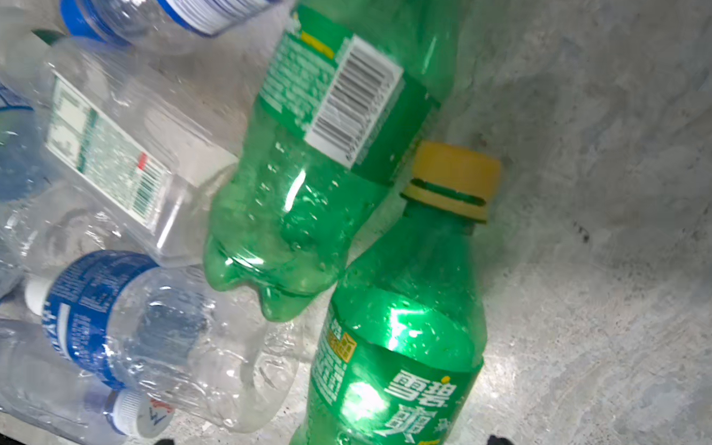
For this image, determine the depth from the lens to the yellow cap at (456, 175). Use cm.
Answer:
12.1 centimetres
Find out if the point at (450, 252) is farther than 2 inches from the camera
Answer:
yes
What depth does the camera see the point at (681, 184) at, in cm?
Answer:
13.9 centimetres
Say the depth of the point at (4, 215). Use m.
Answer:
0.165 metres
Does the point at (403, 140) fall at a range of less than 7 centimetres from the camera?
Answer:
no
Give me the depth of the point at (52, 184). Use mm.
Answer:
170 millimetres
